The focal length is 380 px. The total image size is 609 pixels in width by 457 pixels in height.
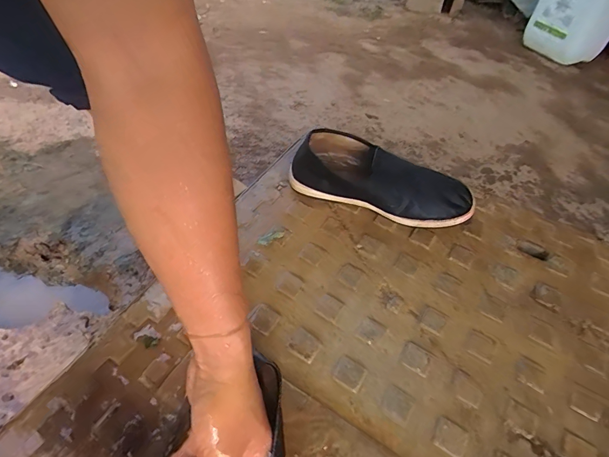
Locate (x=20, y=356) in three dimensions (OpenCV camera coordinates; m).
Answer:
(-0.481, 0.217, 0.629)

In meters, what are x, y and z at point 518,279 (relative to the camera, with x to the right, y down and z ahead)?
(0.262, 0.062, 0.468)

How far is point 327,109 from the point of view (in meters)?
1.199

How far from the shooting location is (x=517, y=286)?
0.461 m

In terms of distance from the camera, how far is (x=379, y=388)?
386 mm

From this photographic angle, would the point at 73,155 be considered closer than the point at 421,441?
No

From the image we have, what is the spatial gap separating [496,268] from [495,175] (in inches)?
24.40

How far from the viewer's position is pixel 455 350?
41.0 cm

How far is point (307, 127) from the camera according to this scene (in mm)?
1095

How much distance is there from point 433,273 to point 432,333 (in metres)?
0.082

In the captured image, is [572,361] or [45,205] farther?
[45,205]

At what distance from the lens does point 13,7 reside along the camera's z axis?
0.437m

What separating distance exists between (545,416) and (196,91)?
43.0 cm

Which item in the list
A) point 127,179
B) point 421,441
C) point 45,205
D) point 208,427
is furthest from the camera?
point 45,205

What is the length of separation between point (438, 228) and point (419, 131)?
0.683m

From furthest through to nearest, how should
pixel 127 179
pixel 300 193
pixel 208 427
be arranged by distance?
pixel 300 193
pixel 208 427
pixel 127 179

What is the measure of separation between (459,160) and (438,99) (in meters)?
0.344

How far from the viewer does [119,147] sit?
0.236 m

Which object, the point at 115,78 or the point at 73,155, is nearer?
the point at 115,78

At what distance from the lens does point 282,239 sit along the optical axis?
495mm

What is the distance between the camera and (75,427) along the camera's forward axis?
0.338m

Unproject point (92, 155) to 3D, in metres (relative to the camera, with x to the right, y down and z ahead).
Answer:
(-0.515, -0.176, 0.905)

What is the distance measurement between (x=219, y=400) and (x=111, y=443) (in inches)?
5.28
